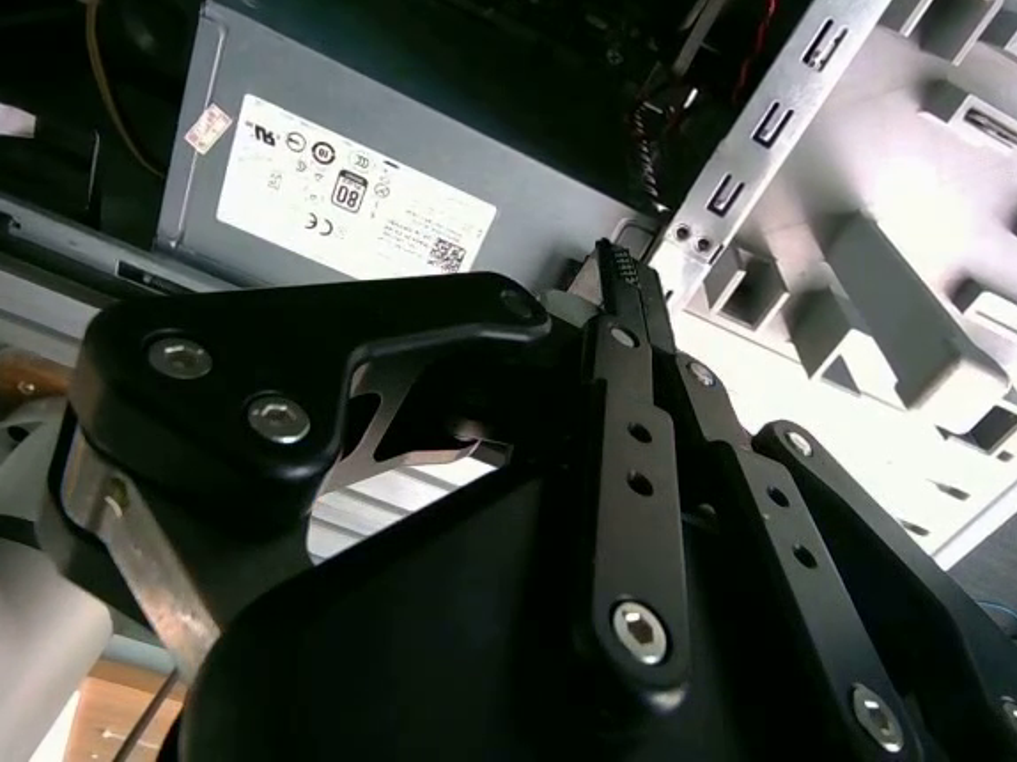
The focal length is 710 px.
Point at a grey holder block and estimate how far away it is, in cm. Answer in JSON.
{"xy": [950, 381], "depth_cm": 25.0}
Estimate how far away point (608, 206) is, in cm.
20.8
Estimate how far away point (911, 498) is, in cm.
47.8
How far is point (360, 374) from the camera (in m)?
0.093
